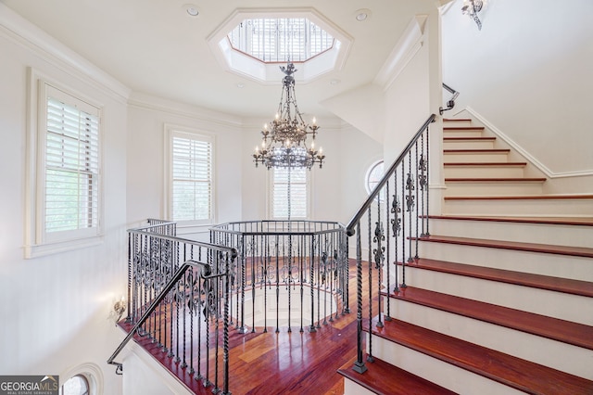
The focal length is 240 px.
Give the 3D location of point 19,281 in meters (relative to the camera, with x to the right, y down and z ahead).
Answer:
(-3.21, 0.97, 2.82)

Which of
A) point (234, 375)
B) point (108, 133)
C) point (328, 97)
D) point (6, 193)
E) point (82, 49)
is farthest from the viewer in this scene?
point (328, 97)

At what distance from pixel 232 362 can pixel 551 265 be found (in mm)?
2574

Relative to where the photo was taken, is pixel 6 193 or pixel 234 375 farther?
pixel 6 193

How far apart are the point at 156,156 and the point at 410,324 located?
5361 millimetres

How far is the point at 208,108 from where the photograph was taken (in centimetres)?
577

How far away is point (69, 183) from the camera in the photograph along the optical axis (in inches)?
138

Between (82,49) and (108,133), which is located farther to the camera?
(108,133)

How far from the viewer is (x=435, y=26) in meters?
2.68

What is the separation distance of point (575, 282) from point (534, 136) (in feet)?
7.63

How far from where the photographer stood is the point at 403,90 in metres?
3.62

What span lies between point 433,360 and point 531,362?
1.65 feet

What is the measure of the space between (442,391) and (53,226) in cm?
451

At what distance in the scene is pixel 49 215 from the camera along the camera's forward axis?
10.4ft

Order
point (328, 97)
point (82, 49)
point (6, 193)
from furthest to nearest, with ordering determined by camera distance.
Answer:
point (328, 97), point (82, 49), point (6, 193)

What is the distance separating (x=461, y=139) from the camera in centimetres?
343

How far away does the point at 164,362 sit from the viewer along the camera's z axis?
223 cm

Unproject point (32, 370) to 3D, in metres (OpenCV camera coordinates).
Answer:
(-3.16, 2.07, 2.91)

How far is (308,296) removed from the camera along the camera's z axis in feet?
14.4

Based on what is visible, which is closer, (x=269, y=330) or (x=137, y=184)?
(x=269, y=330)

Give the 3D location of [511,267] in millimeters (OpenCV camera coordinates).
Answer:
(1593, 517, 1801)

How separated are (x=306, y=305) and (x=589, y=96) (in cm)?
452

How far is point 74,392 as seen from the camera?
3572 mm
